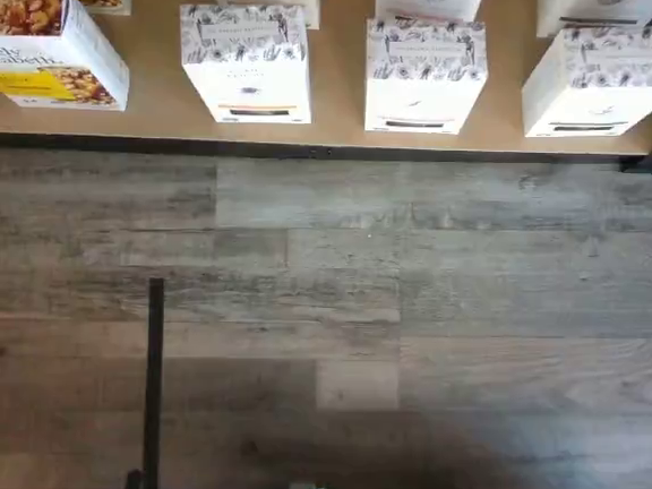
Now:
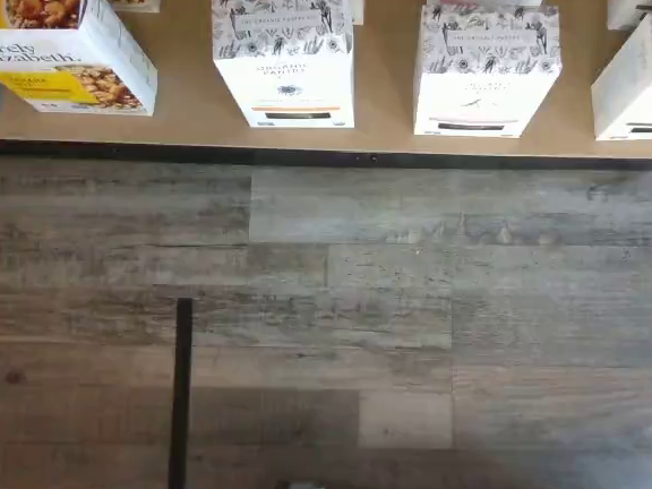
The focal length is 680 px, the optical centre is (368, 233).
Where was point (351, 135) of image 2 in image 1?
[308, 130]
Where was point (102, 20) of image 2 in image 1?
[81, 28]
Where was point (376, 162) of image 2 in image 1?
[331, 154]
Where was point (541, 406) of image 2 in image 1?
[477, 372]
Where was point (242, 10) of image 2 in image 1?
[208, 21]
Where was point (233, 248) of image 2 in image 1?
[201, 232]
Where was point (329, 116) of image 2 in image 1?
[288, 113]
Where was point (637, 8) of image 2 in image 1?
[561, 20]
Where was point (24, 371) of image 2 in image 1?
[7, 345]
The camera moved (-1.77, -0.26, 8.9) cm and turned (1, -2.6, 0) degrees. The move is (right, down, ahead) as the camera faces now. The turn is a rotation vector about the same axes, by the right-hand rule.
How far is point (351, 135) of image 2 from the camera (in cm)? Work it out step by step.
In image 1: (308, 130)
Lens distortion: small
With the camera's turn undone = (308, 130) rotated by (-1, 2.6, 0) degrees = (339, 142)
Parallax in x = 339 - 351 = -12 px
Pixels from centre = 339 - 368 = -29 px
Depth = (focal length * move right - pixels from centre * move ahead) / parallax = (680 * (-1.77) - (-29) * 8.9) / (-12) = (-1203.6 - (-258.1)) / (-12) = -945.5 / (-12) = 78.8 cm
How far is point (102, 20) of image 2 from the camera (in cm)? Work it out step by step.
In image 1: (81, 28)
Lens distortion: small
With the camera's turn undone = (81, 28) rotated by (-1, 2.6, 0) degrees = (118, 44)
Parallax in y = 44 - 20 = 24 px
Pixels from centre = 44 - 233 = -189 px
Depth = (focal length * move down - pixels from centre * move ahead) / parallax = (680 * (-0.26) - (-189) * 8.9) / 24 = (-176.8 - (-1682.1)) / 24 = 1505.3 / 24 = 62.7 cm
